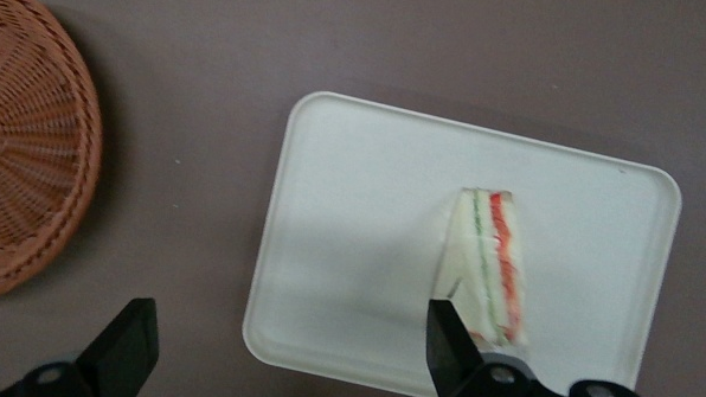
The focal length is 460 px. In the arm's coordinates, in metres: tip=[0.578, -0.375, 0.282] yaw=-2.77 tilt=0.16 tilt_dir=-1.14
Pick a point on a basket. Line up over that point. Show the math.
Basket: pixel (23, 101)
Going straight down, the gripper lands at: (319, 210)
Offset right in the picture ≈ -0.279 m
Offset up in the picture ≈ 0.107 m
Picture right, in the arm's axes = (cos(yaw), sin(yaw)) = (cos(-2.77), sin(-2.77)) = (-0.932, -0.363)
Picture up, in the arm's axes = (-sin(yaw), cos(yaw)) = (0.363, -0.932)
Move = offset right * picture right + offset up * picture up = -0.279 * (-0.932, -0.363) + 0.107 * (0.363, -0.932) = (0.299, 0.002) m
Goal = tip + move = (0.578, -0.375) + (0.299, 0.002) = (0.877, -0.373) m
Distance to move = sqrt(0.299^2 + 0.002^2) = 0.299 m
Lined up before moving (within 0.02 m)? 0.299 >= 0.02, so no
